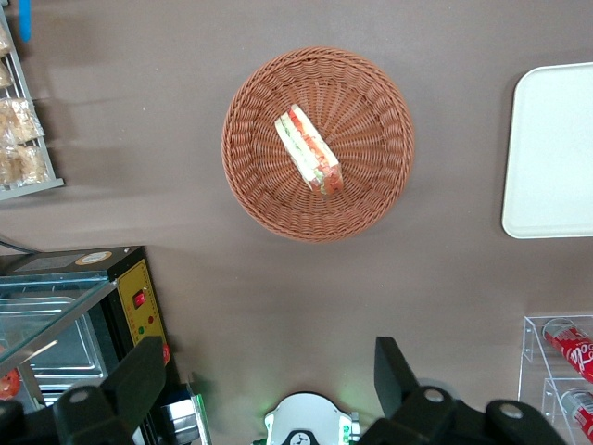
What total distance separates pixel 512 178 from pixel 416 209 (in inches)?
6.17

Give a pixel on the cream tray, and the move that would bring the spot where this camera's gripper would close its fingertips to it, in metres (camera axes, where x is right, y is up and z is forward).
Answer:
[557, 148], offset (0.414, 0.175, 0.392)

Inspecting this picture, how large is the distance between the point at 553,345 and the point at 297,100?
60.7cm

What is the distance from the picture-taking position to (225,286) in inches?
27.55

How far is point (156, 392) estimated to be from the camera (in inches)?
5.56

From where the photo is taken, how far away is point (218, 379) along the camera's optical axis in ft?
2.53

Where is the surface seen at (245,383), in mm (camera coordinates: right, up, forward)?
(-115, -334, 767)

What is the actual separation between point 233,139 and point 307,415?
53.5 centimetres

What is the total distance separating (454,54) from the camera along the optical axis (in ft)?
1.75

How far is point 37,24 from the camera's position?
591 millimetres

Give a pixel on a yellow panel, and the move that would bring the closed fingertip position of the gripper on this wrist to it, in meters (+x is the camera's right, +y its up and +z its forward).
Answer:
(139, 304), offset (-0.279, -0.088, 0.489)

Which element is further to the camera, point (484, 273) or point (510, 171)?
point (484, 273)

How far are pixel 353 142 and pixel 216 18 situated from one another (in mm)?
288

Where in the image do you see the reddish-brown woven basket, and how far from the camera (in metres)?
[250,176], 0.604 metres

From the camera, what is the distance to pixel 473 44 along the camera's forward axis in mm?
527

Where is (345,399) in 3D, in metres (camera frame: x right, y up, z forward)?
(0.097, -0.359, 0.750)

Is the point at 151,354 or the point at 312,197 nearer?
the point at 151,354

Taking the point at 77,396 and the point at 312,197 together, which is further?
the point at 312,197

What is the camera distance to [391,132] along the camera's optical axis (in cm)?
55.3

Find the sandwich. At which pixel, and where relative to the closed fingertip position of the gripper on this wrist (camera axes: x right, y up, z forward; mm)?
(309, 148), offset (27, 165, 353)

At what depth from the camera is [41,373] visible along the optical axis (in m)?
0.69
